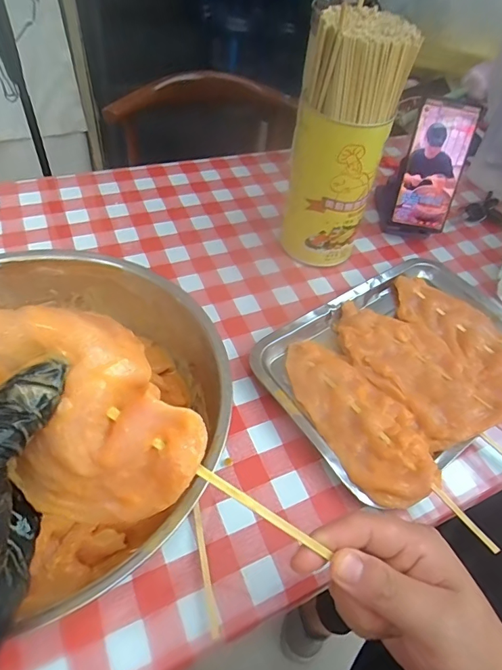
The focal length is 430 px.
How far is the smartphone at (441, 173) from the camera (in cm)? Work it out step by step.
Edges: (452, 101), (410, 228)
True span parallel to the image plane ≈ 17.3 cm
Apparent span = sqrt((452 - 410)^2 + (228 - 101)^2) = 134 px
Distance from the camera = focal length * true span / apparent span = 430 * 17.3 / 134 = 55.5 cm
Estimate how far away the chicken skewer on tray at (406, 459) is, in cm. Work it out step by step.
Edges: (289, 348), (498, 553)
True span parallel to the image plane ≈ 26.8 cm
Apparent span = sqrt((498 - 289)^2 + (553 - 348)^2) = 293 px
Distance from the camera = focal length * true span / apparent span = 430 * 26.8 / 293 = 39.3 cm
